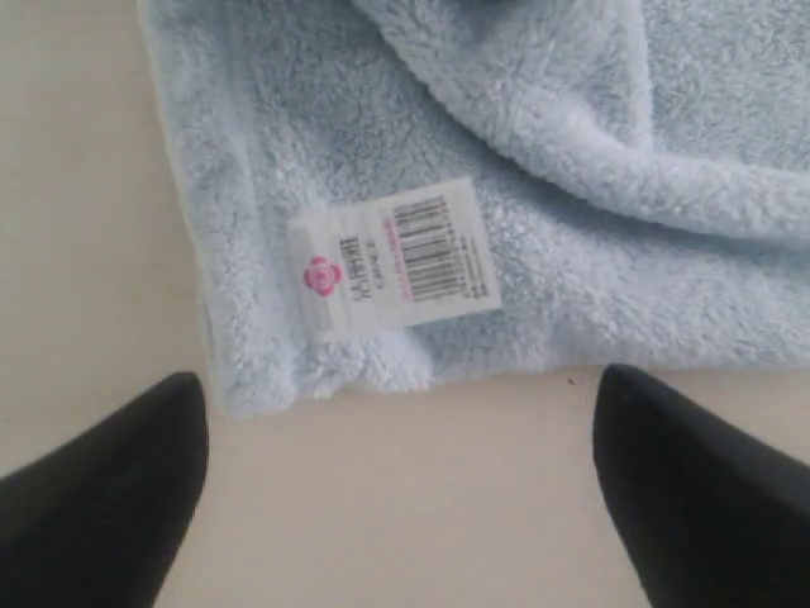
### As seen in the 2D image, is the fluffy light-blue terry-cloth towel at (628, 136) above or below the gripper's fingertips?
above

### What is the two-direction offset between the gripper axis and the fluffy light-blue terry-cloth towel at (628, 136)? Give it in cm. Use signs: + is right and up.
[6.1, 4.7]

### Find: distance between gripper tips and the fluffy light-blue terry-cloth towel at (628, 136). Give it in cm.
10.8

